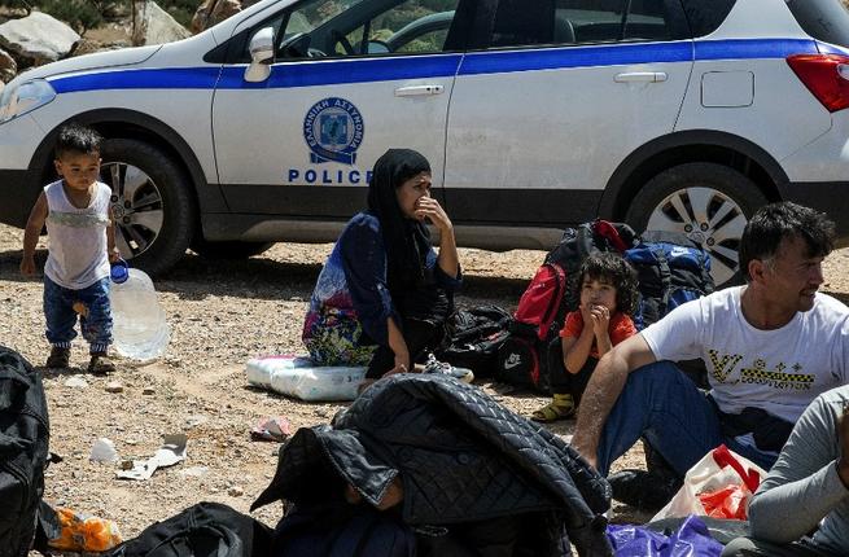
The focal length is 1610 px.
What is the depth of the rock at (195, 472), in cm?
562.5
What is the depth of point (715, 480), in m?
4.652
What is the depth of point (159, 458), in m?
5.715
